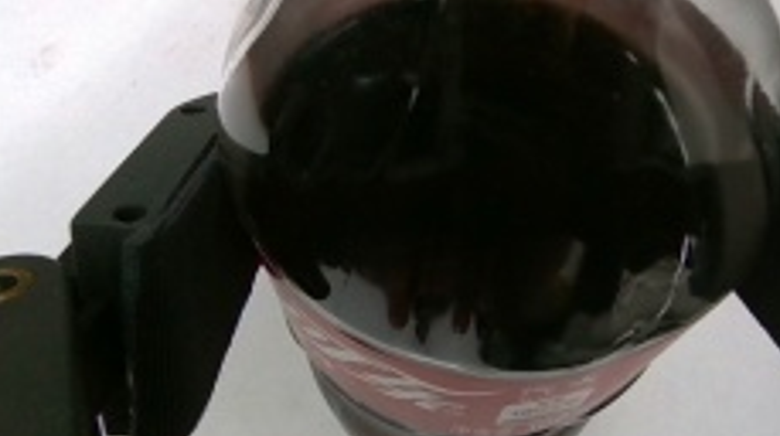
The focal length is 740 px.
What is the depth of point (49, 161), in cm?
23.1
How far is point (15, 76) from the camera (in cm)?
24.6
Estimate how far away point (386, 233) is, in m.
0.074
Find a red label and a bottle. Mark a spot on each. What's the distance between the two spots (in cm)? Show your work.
Red label: pixel (441, 400), depth ≈ 8.7 cm
Bottle: pixel (505, 124), depth ≈ 7.0 cm
Gap across the image ≈ 3.3 cm
Depth gap = 8.7 - 7.0 = 1.7 cm
Total distance = √(gap across the image² + depth gap²) = √(3.3² + 1.7²) = 3.7 cm
